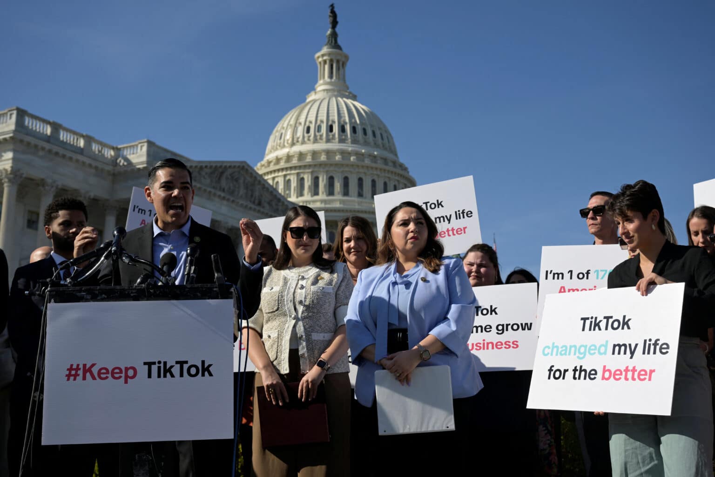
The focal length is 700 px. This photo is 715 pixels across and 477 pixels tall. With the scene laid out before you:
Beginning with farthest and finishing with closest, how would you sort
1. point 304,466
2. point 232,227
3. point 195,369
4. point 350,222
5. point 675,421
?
point 232,227 > point 350,222 > point 304,466 > point 675,421 > point 195,369

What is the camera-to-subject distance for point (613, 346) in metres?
3.51

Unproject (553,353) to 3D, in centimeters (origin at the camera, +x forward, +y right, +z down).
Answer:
(375, 105, 62)

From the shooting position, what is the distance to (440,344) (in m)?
3.77

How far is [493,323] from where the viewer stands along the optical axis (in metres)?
5.70

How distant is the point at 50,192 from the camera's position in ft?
109

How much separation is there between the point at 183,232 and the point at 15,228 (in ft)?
108

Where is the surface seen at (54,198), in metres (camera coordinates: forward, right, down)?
(34.12, -14.85, -1.97)

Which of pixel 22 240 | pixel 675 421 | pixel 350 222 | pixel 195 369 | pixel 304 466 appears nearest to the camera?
pixel 195 369

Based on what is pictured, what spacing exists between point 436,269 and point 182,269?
56.4 inches

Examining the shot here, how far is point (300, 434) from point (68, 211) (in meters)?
2.56

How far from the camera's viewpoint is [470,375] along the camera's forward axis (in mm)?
3920

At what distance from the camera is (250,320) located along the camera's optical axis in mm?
4395

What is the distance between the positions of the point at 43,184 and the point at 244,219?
32.9 m

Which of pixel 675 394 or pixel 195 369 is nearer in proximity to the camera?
pixel 195 369

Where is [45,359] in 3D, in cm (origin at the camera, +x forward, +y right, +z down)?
(262, -117, 46)

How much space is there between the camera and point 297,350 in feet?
13.8

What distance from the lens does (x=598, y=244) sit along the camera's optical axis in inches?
236

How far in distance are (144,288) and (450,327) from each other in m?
1.74

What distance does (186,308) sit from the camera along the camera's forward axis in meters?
2.69

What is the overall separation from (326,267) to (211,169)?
42.7 m

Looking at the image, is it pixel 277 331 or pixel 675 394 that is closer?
pixel 675 394

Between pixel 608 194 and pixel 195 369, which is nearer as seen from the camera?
pixel 195 369
